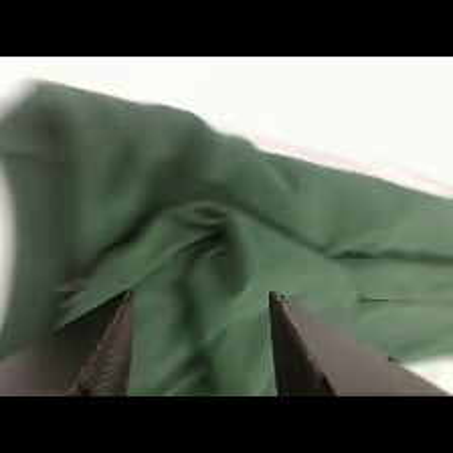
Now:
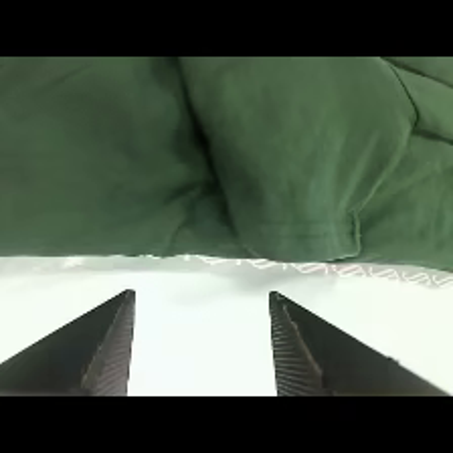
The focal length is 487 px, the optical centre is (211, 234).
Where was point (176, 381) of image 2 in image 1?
out of view
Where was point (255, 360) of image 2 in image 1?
out of view
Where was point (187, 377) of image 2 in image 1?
out of view
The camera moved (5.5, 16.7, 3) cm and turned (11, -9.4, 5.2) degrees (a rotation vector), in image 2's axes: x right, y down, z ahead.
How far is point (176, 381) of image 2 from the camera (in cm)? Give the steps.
Match in image 1: out of view, so can't triangulate
Estimated depth ≈ 28.3 cm
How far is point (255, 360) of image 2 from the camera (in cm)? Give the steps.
Match in image 1: out of view, so can't triangulate
Estimated depth ≈ 30.6 cm
